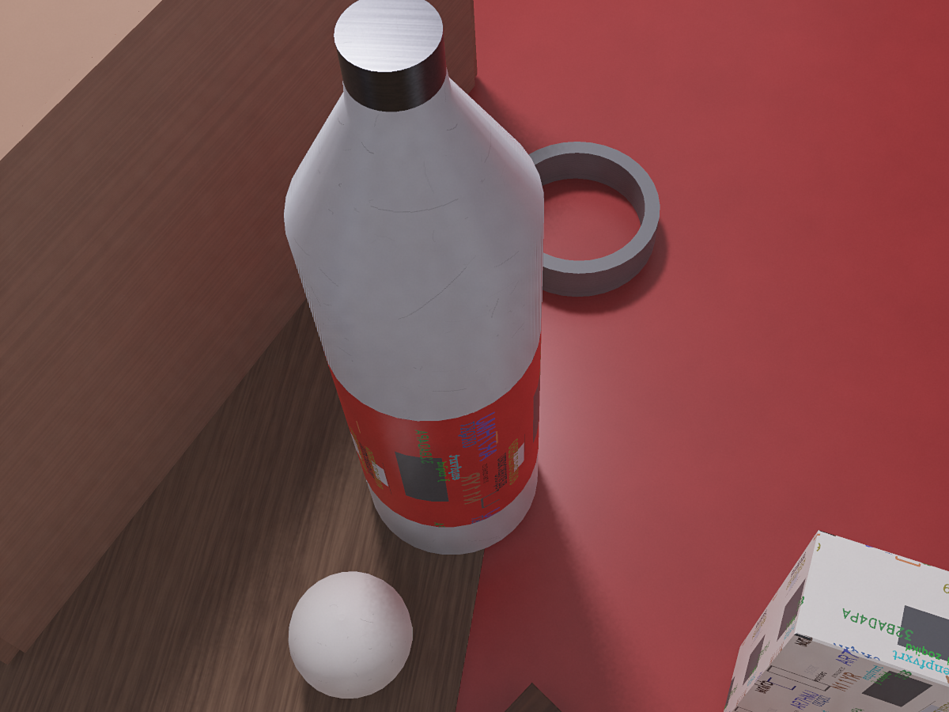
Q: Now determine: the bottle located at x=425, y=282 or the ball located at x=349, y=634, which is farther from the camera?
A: the ball
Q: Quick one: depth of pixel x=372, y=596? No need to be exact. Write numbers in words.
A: forty-nine centimetres
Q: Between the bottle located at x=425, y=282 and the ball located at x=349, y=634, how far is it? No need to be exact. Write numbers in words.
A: twenty centimetres
